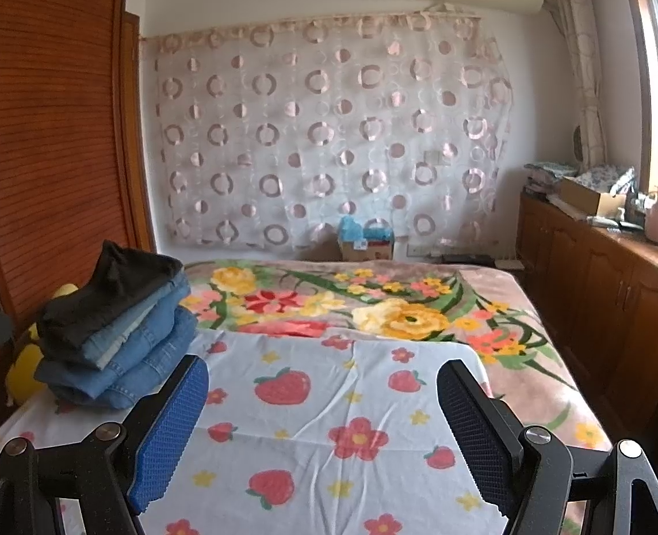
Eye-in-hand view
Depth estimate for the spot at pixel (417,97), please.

approximately 183 cm

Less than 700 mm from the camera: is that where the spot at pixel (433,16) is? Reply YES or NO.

NO

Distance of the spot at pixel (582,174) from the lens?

approximately 150 cm

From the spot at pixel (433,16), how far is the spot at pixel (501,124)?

approximately 76 cm

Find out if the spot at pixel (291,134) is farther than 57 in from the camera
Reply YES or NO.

YES

